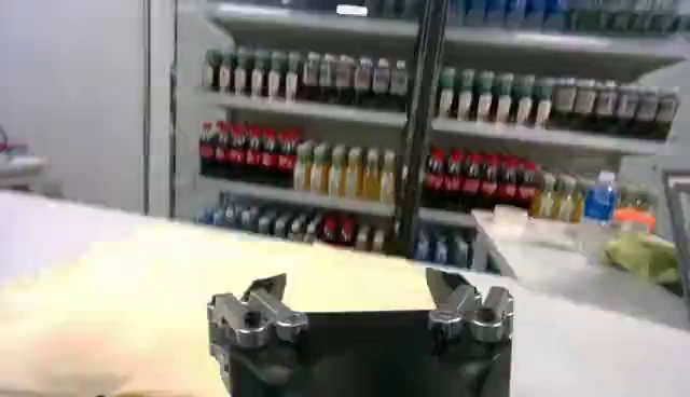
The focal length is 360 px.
How much distance separates the camera from the point at <253, 59>? Measure in centimetres. Tell me briefly. Answer: Its depth is about 141 centimeters.
How much distance separates the camera from the point at <444, 80>? Measure in centimetres. Tell me briefly. Answer: Its depth is about 131 centimeters.
How much distance separates the camera from the point at <161, 244>? Measure in centimetres. Tell me briefly. Answer: Its depth is about 50 centimeters.
How much distance separates the camera from the point at <19, 63>? Measure in centimetres. Tell me briefly. Answer: Its depth is about 222 centimeters.
